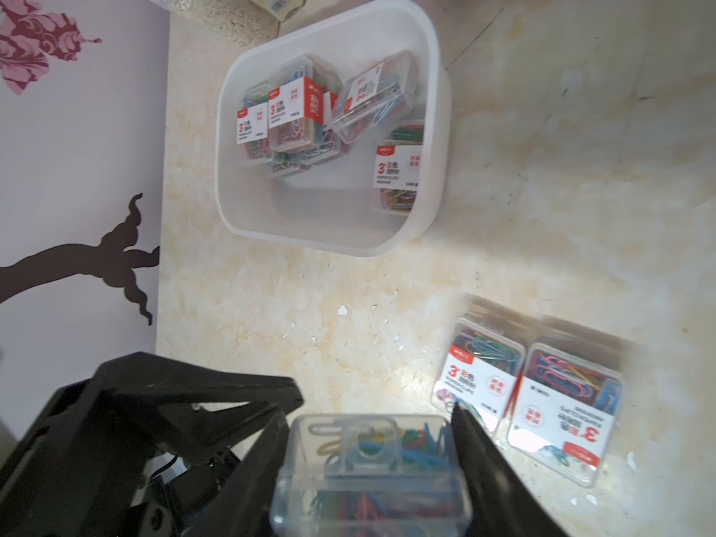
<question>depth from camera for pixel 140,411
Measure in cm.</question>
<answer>14.4 centimetres</answer>
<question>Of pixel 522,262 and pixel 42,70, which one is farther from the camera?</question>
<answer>pixel 42,70</answer>
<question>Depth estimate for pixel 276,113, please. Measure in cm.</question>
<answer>28.2 centimetres</answer>
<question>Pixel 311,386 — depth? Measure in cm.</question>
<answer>35.2 centimetres</answer>
